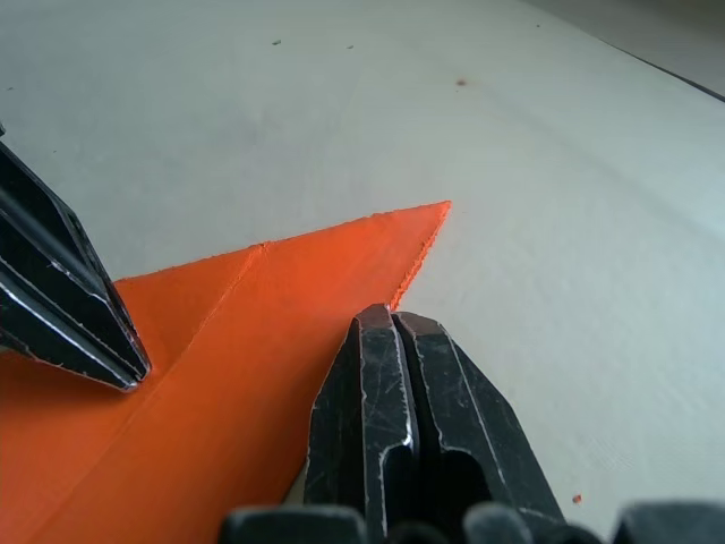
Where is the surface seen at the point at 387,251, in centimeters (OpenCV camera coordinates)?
(0.7, -0.5, 12.0)

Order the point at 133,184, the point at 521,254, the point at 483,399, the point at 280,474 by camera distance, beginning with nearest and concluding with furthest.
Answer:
the point at 483,399 < the point at 280,474 < the point at 521,254 < the point at 133,184

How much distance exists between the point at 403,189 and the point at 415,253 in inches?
0.85

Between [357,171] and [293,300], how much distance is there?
47 millimetres

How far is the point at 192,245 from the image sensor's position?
0.413 feet

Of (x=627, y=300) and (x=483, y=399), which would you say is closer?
(x=483, y=399)

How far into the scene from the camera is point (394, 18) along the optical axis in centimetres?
17.9

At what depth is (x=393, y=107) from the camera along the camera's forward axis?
15.0 centimetres

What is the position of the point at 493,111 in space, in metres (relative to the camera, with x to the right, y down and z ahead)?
(0.043, -0.052, 0.147)

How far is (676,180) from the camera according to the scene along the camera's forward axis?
0.128 meters

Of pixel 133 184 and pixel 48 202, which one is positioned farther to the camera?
pixel 133 184

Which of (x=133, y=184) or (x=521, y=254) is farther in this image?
(x=133, y=184)

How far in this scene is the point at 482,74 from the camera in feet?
0.519

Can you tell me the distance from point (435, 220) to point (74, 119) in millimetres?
133

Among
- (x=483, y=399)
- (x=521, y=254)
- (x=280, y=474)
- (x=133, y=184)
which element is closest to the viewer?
(x=483, y=399)

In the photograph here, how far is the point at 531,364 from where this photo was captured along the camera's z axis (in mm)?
100

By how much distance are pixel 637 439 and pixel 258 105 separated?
14.6 centimetres

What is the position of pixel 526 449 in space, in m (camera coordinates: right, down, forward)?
(0.022, 0.025, 0.061)

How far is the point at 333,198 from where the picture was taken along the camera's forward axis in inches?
5.14

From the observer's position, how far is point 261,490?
88 millimetres

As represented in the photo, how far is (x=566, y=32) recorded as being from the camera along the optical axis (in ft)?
0.560

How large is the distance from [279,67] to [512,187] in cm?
9.9

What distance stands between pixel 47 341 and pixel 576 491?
4.30 inches
